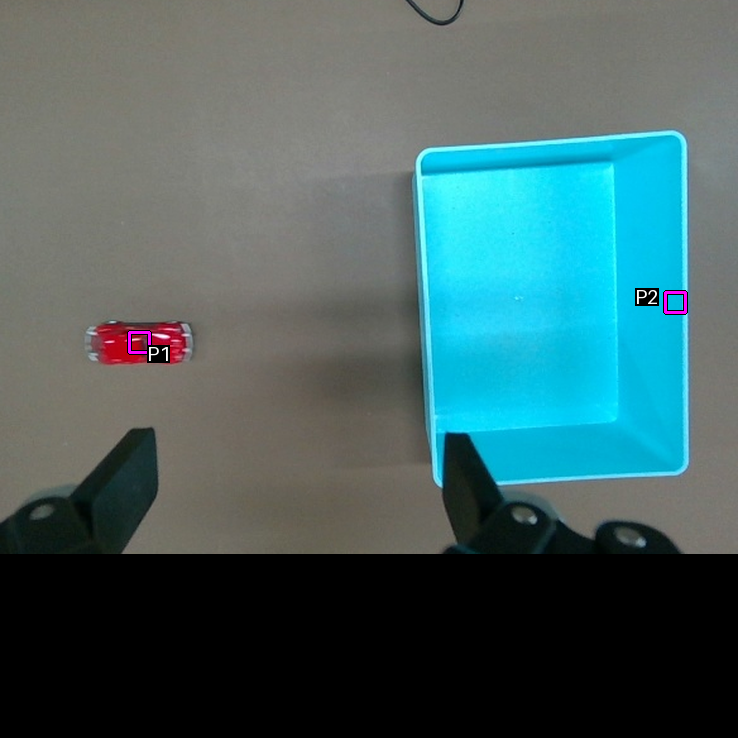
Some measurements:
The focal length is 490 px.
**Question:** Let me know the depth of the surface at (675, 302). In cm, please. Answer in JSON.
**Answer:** {"estimate_cm": 44.9}

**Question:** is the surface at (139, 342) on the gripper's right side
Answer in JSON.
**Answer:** {"estimate": false}

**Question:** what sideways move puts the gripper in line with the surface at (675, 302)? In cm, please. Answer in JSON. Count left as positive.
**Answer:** {"left_cm": -32.8}

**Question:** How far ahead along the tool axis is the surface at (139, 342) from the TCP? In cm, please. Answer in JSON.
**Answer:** {"estimate_cm": 36.7}

